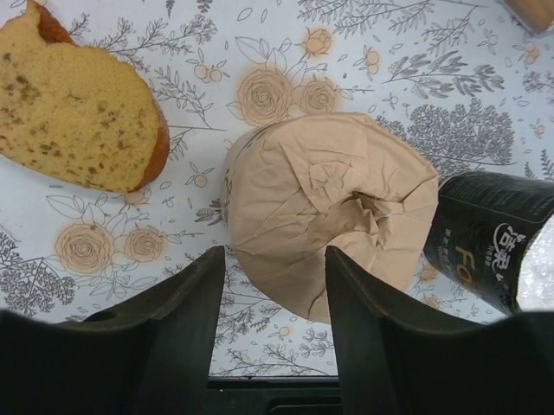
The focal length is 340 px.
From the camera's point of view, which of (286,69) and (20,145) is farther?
(286,69)

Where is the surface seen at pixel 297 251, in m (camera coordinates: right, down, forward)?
(0.009, 0.019, 0.159)

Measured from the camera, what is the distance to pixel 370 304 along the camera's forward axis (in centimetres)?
8.4

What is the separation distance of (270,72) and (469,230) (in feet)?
0.597

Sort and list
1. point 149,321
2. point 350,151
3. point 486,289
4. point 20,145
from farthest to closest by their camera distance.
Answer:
point 486,289
point 20,145
point 350,151
point 149,321

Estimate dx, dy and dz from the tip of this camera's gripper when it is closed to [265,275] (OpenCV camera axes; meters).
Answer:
(-0.004, 0.012, 0.014)

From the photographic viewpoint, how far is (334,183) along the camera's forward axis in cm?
15.2

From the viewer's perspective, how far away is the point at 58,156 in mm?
209

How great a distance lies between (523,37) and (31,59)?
0.360m

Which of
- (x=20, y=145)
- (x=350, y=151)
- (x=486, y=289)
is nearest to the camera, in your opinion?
(x=350, y=151)

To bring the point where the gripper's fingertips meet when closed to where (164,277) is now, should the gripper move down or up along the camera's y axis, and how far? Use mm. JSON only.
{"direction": "down", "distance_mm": 32}

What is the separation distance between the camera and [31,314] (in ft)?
0.821

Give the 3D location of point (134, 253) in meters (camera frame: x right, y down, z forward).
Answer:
(-0.107, 0.032, 0.255)

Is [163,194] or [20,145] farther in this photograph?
[163,194]

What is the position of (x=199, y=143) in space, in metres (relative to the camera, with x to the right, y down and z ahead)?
(-0.056, -0.050, 0.246)

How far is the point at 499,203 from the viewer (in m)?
0.228

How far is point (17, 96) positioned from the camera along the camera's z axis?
7.75 inches

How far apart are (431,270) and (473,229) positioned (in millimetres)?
86

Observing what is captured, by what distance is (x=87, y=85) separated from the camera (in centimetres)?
20.2

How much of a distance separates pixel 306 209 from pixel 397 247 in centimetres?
5.2

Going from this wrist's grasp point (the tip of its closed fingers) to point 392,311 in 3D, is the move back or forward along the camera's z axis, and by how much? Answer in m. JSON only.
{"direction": "back", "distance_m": 0.070}

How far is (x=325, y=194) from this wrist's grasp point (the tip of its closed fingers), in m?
0.035

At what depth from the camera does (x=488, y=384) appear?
0.132ft

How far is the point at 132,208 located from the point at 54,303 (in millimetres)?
94

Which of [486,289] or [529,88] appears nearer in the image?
[486,289]

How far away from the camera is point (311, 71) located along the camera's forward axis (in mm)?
250

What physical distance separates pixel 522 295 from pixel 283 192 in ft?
0.545
